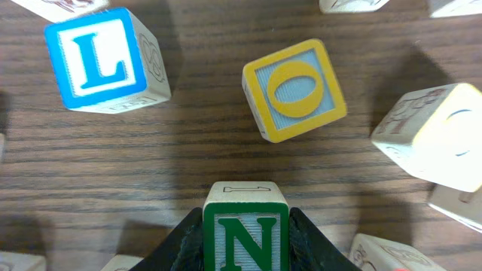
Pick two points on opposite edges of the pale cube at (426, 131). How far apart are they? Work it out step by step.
Physical size: about 3.7 cm
Edges: (426, 89), (426, 179)
Size in pixels = 179 - 89 = 90 px
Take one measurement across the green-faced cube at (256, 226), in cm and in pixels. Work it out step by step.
Physical size: about 2.8 cm
Edges: (203, 226), (287, 226)
Size in pixels = 287 - 203 = 84 px
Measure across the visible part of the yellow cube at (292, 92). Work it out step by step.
Physical size: about 2.9 cm
Edges: (277, 52), (307, 130)
Size in pixels = sqrt((307 - 277)^2 + (130 - 52)^2) = 84 px
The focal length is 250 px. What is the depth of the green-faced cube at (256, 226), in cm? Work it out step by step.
Distance from the camera = focal length * physical size / size in pixels = 250 * 2.8 / 84 = 8.3 cm
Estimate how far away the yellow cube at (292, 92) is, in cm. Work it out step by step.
Distance from the camera = focal length * physical size / size in pixels = 250 * 2.9 / 84 = 8.6 cm
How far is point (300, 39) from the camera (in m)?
0.114
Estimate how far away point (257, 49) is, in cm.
11.4
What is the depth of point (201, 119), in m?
0.115
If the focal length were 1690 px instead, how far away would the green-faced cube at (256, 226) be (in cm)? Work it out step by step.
Distance from the camera = focal length * physical size / size in pixels = 1690 * 2.8 / 84 = 56.3 cm
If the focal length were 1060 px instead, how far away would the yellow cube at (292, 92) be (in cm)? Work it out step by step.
Distance from the camera = focal length * physical size / size in pixels = 1060 * 2.9 / 84 = 36.6 cm
